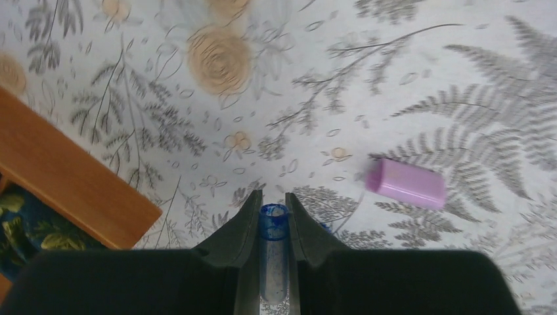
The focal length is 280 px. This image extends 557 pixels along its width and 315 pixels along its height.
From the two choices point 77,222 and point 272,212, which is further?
point 77,222

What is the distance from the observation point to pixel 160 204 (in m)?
0.23

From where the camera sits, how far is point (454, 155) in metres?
0.17

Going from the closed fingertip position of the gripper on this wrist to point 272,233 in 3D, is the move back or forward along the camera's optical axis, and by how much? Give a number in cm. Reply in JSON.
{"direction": "back", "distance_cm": 4.3}

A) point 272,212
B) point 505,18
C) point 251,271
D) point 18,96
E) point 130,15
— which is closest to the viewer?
point 251,271

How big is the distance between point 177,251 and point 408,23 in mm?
157

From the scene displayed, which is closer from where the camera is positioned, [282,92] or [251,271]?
[251,271]

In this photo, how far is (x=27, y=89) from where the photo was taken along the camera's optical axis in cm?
20.3

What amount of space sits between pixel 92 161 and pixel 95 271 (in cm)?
22.4

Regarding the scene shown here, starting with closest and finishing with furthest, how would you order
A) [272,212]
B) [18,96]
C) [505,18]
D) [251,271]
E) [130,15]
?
[251,271] → [272,212] → [505,18] → [130,15] → [18,96]

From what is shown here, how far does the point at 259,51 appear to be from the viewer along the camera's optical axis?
0.16m

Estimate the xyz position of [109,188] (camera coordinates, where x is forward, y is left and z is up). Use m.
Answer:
(0.213, 0.129, -0.021)

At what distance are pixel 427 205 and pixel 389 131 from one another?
0.05 metres

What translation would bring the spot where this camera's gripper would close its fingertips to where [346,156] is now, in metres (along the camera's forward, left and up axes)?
(0.033, -0.045, 0.021)

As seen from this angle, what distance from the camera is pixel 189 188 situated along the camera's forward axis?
21.8 centimetres

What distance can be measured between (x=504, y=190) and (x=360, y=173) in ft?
0.29

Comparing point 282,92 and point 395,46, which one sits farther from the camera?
point 282,92

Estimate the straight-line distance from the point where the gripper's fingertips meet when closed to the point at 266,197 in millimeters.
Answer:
60

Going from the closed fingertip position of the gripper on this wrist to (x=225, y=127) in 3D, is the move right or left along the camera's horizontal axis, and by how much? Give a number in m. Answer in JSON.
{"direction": "left", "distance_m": 0.034}

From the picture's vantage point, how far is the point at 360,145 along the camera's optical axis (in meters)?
0.18

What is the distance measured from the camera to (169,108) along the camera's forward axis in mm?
189

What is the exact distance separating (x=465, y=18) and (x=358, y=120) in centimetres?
7.2

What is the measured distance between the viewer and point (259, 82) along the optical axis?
17.1 cm

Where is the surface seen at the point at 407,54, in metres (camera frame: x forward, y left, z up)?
(0.149, -0.068, 0.057)

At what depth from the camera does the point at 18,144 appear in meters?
0.19

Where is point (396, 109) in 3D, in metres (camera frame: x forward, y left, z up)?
(0.164, -0.068, 0.029)

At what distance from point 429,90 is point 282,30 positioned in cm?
8.8
